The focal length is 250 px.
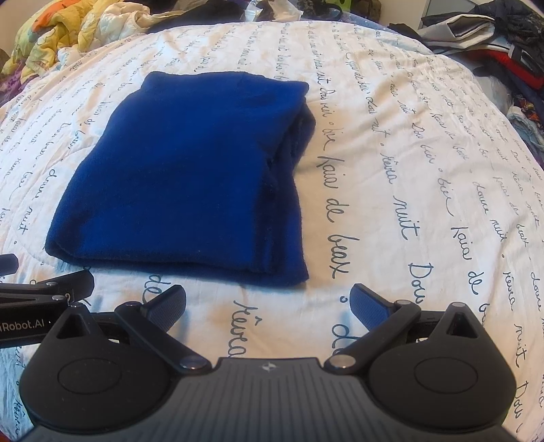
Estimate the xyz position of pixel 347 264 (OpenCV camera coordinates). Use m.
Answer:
(0.046, 0.022, 0.143)

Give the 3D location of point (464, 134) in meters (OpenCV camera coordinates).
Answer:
(0.278, -0.133, 0.263)

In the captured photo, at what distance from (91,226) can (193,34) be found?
22.59 inches

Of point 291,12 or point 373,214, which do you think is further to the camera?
point 291,12

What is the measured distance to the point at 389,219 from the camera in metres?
0.162

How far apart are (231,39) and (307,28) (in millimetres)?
225

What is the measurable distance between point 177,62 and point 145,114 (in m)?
0.251

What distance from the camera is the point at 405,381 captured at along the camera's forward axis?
45 millimetres

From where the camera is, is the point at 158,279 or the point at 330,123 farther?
the point at 330,123

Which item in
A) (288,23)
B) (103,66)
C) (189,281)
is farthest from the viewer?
(288,23)

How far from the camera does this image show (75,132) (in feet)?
0.785

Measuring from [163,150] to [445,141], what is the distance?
0.306 meters

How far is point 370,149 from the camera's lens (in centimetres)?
20.2

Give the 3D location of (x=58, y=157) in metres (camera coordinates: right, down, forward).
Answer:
(-0.250, -0.084, 0.215)

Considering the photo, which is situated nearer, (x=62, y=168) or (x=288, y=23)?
(x=62, y=168)

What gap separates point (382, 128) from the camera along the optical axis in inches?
8.88

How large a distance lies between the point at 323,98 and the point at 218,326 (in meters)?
0.241

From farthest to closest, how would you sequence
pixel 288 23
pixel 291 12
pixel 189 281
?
pixel 291 12
pixel 288 23
pixel 189 281

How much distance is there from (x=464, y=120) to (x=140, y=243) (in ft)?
1.487

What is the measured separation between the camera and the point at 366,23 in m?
0.644

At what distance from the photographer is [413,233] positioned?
15.7 cm

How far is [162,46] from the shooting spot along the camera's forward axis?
0.417m

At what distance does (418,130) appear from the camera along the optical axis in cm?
24.3
